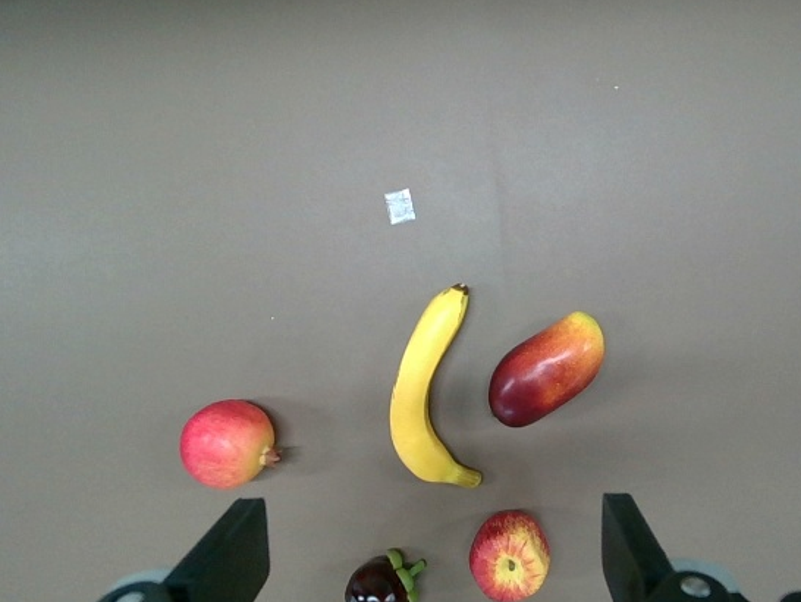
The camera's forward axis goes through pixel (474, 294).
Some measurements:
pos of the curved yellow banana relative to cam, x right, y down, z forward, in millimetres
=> (-43, 90, 513)
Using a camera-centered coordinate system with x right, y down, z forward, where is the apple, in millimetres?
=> (31, 226, 487)
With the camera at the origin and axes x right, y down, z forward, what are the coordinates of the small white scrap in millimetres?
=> (-68, -82, 535)
